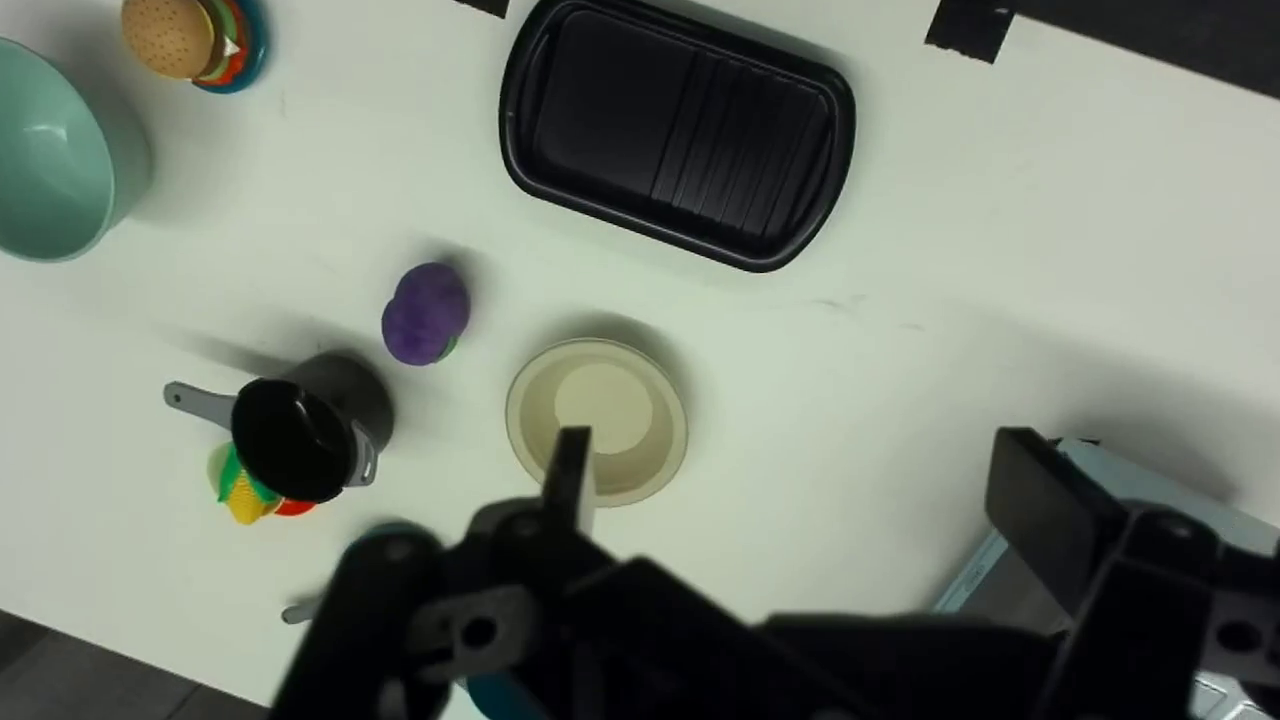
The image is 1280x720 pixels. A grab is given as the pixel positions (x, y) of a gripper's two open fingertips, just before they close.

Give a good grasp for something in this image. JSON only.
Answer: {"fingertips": [[385, 283], [464, 348]]}

